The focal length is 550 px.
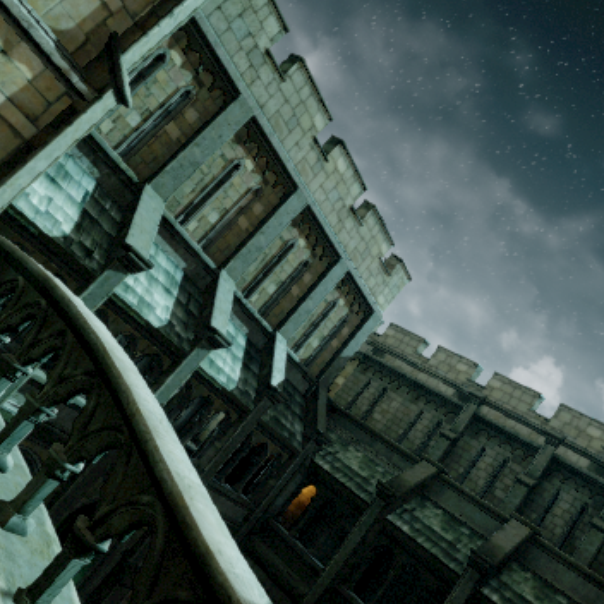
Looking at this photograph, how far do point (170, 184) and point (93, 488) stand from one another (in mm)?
7846

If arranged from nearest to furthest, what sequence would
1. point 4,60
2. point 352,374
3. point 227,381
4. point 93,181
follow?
point 4,60, point 93,181, point 227,381, point 352,374

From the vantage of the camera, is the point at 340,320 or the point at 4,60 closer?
the point at 4,60

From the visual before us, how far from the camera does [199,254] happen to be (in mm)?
15298

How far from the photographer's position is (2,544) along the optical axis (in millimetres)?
3420

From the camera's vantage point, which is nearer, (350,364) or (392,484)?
(392,484)

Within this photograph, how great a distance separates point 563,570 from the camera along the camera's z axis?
47.6 ft

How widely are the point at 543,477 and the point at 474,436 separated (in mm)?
3098

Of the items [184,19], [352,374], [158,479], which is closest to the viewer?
[158,479]

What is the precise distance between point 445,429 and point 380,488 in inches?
243

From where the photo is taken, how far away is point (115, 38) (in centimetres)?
1002

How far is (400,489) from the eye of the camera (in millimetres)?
16707

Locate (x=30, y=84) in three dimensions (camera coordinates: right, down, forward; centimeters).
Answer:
(-423, -339, 936)

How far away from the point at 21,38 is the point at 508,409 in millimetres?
19241

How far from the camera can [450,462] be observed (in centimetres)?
2124

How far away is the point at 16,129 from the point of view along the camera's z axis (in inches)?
372

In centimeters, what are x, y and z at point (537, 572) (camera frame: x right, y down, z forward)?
(676, 773, 1467)

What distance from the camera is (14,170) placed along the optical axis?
9.42 meters

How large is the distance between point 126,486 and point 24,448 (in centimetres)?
1098

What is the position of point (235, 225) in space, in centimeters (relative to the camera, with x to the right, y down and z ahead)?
(-177, -210, 1595)

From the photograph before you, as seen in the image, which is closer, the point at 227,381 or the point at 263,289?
the point at 227,381

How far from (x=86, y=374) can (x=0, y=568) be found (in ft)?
4.47

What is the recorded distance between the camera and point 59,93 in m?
9.65
